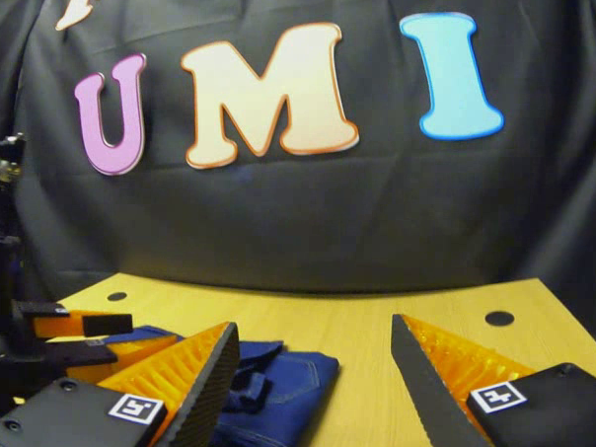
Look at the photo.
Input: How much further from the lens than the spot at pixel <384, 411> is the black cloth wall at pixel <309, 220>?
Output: 11.4 inches, approximately.
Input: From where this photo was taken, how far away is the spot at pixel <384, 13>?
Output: About 19.2 inches.
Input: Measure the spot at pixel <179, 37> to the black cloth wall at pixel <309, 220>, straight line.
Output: Somewhere around 22.4 inches.
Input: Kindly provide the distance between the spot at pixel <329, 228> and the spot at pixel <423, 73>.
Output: About 15.2 inches apart.
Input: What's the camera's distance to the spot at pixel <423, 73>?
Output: The spot at pixel <423, 73> sits about 19.5 inches away.
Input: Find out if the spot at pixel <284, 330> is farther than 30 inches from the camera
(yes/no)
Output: No
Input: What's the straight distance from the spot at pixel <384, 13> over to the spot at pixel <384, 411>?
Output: 30.4 inches or so.
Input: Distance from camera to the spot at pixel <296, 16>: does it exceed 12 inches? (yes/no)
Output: Yes
